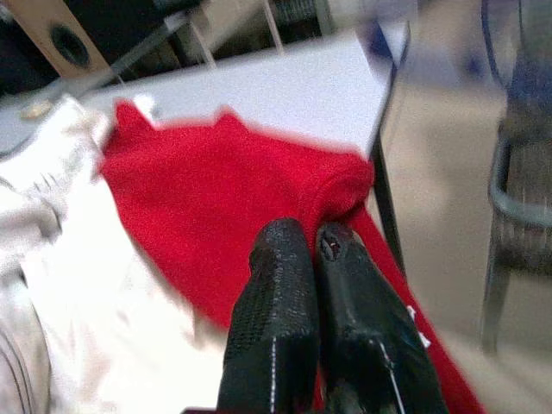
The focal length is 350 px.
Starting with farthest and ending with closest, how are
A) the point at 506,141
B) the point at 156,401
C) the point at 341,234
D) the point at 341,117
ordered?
1. the point at 506,141
2. the point at 341,117
3. the point at 156,401
4. the point at 341,234

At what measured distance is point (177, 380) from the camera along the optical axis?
0.18m

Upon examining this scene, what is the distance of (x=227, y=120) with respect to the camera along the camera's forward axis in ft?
1.19

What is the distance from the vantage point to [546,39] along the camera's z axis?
0.40 meters

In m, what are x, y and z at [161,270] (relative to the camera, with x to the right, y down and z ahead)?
(-0.064, 0.034, 0.196)

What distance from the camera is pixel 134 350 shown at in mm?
191

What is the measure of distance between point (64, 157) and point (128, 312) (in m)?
0.19

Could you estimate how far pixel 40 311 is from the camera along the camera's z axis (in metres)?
0.20

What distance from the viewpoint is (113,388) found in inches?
7.39

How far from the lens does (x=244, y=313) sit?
0.202 ft

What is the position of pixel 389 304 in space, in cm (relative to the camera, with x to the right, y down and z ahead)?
(2.0, 1.7, 6.2)

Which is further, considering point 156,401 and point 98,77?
point 98,77

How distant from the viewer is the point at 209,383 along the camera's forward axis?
0.18m

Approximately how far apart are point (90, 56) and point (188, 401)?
90.5 centimetres

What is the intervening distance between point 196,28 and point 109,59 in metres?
0.30

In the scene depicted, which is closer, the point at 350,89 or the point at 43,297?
the point at 43,297

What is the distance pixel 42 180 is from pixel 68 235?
9.3 centimetres
